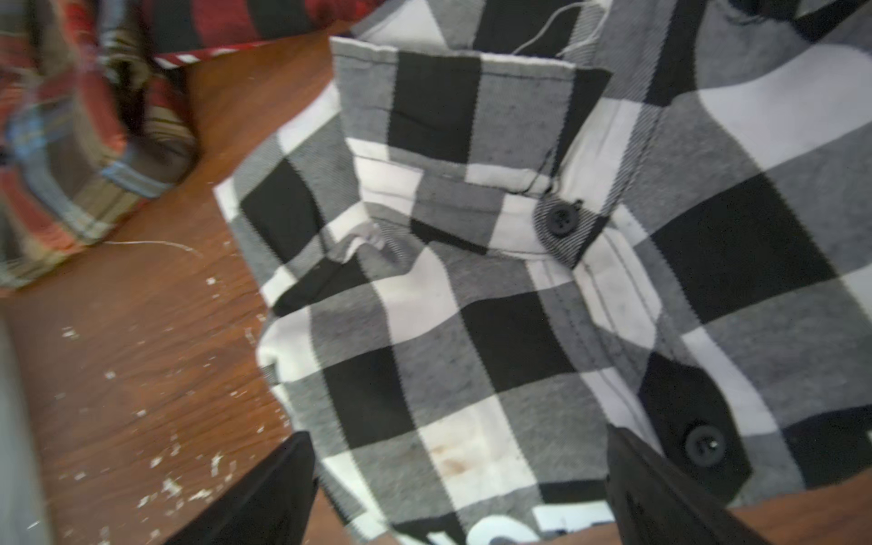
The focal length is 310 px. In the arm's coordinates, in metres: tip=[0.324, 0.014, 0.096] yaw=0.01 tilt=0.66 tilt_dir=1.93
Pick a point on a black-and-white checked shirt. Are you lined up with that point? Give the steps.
Black-and-white checked shirt: at (471, 283)
Going straight down, the gripper lands at: (471, 408)
Gap right in the picture ≈ -0.001 m
Gap up in the picture ≈ 0.055 m
Picture right, in the arm's axes = (cos(yaw), sin(yaw)) = (cos(0.01), sin(0.01)) = (1.000, 0.010)
Picture up, in the arm's axes = (-sin(yaw), cos(yaw)) = (-0.010, 1.000)
Move = gap right * picture right + gap up * picture up = -0.001 * (1.000, 0.010) + 0.055 * (-0.010, 1.000) = (-0.002, 0.055) m
Goal = tip + move = (0.324, 0.014) + (-0.002, 0.055) = (0.322, 0.069) m
Distance to move = sqrt((-0.002)^2 + 0.055^2) = 0.055 m
Lined up (within 0.02 m)? 0.055 >= 0.02, so no
